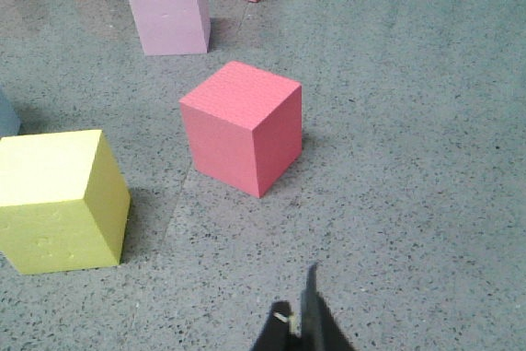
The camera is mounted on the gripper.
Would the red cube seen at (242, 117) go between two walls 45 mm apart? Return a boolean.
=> false
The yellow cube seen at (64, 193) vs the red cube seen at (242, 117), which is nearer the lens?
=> the yellow cube
